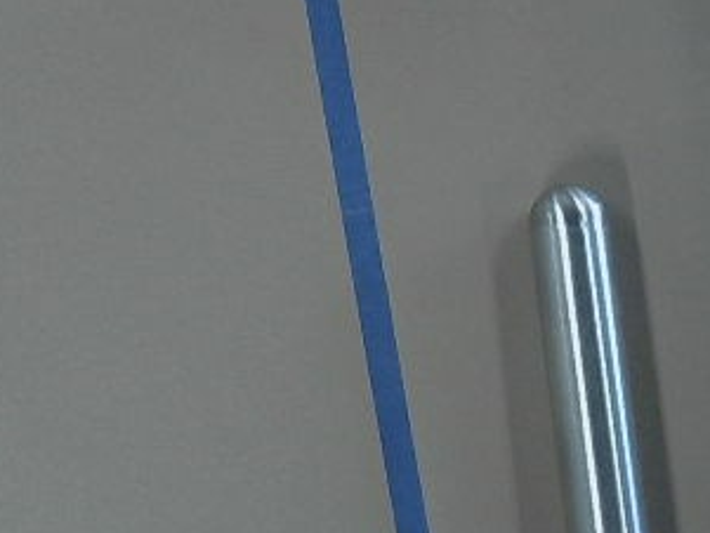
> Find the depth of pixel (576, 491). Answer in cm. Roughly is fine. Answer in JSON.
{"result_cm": 33}
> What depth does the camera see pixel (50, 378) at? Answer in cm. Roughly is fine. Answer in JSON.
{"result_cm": 34}
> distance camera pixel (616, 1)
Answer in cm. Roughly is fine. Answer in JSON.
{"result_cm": 33}
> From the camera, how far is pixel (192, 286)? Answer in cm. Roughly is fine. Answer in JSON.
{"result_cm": 34}
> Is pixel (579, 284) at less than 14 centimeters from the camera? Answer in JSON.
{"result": false}
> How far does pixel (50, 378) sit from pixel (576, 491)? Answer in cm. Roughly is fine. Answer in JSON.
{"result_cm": 16}
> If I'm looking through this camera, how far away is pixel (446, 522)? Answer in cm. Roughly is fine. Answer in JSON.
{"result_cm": 34}
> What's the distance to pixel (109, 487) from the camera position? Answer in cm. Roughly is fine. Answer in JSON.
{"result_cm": 35}
